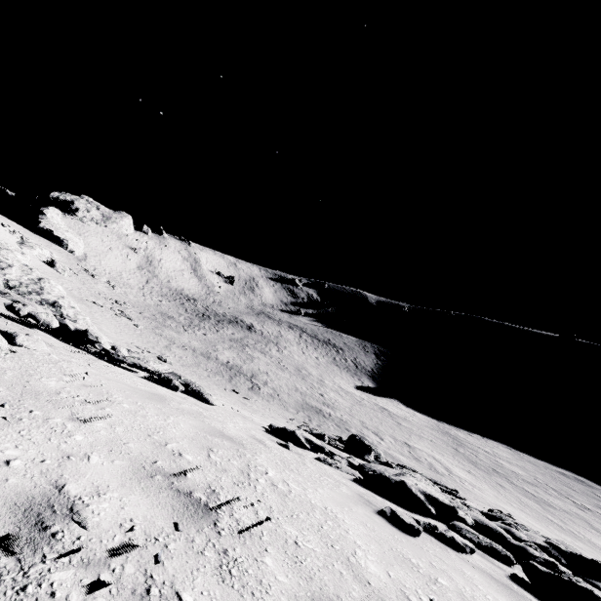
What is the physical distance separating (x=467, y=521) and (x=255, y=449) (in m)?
4.82

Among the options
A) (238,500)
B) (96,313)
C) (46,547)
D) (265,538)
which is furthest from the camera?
(96,313)

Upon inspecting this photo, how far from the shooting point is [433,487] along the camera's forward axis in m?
7.87

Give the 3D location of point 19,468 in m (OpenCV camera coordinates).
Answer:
(-2.01, 1.21, 2.23)

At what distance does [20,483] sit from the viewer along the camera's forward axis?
2.11 metres

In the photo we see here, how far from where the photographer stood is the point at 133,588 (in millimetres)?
1713

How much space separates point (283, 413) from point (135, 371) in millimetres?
19472

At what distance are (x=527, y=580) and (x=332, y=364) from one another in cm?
6092

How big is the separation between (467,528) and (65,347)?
8845mm

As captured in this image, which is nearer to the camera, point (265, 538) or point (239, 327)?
point (265, 538)

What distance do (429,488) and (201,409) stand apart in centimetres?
516

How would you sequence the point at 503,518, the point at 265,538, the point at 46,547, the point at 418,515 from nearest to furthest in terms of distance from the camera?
the point at 46,547
the point at 265,538
the point at 418,515
the point at 503,518

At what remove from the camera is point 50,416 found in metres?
3.11

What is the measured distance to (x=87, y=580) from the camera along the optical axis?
1.66 metres

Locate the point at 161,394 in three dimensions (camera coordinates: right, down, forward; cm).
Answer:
(-276, 188, 621)

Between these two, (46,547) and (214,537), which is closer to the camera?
(46,547)

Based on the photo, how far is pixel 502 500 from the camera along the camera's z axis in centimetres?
2404

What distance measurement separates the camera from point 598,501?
32.5m

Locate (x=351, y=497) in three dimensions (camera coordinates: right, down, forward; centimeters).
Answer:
(79, 304, 477)

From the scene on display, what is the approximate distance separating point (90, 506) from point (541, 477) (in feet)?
155

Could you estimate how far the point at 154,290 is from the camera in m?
70.5

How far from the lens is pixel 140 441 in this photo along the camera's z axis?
337cm

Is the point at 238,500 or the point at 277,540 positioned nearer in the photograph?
the point at 277,540
